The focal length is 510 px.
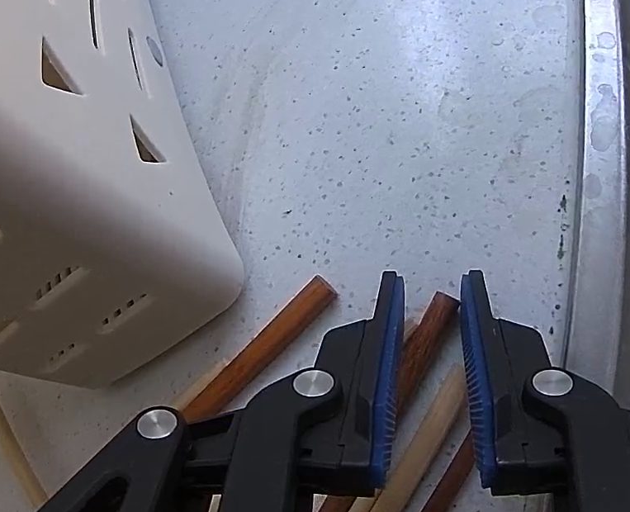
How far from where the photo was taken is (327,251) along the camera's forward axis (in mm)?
149

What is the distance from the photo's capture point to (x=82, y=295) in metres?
0.112

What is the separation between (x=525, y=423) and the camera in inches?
2.86

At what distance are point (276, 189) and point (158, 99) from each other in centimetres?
5.0

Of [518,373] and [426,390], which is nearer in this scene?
[518,373]

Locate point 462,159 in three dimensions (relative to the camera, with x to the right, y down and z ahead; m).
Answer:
(0.043, -0.028, 0.141)

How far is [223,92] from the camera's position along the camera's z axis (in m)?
0.183

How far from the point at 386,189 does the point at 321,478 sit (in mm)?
95

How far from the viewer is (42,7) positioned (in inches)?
3.96

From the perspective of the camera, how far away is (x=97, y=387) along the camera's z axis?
0.517ft

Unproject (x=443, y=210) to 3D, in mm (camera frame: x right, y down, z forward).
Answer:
(36, -13, 139)

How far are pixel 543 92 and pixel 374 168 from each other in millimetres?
57

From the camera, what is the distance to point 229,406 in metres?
0.147

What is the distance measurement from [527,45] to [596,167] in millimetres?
51

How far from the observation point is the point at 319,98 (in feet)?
0.544

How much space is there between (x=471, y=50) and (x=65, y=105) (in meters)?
0.123

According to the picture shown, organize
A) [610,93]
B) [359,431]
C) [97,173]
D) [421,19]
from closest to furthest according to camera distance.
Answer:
[359,431] → [97,173] → [610,93] → [421,19]

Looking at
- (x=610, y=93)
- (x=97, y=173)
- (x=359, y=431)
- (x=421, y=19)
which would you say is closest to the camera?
(x=359, y=431)

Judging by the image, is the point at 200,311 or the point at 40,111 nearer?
the point at 40,111

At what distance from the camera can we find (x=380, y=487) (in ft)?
0.234

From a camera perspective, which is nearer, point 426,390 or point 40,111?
point 40,111

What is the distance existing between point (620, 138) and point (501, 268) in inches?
1.95

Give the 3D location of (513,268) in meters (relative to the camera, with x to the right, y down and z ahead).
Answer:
(0.052, 0.004, 0.127)
